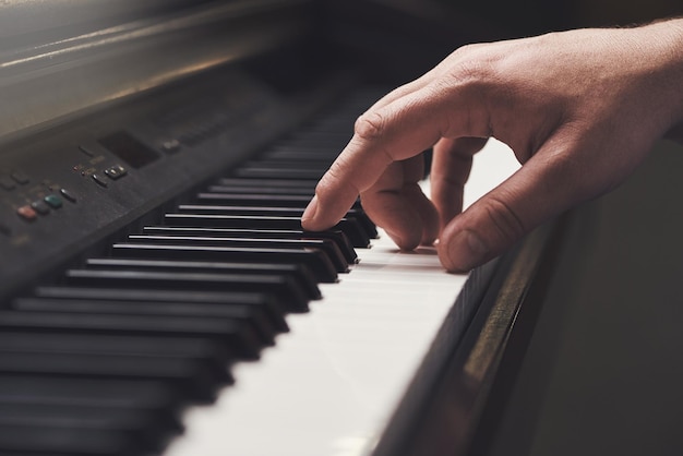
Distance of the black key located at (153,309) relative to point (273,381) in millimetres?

61

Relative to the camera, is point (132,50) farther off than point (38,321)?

yes

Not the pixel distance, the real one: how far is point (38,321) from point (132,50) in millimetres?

196

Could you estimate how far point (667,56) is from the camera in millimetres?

580

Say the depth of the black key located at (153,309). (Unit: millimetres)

451

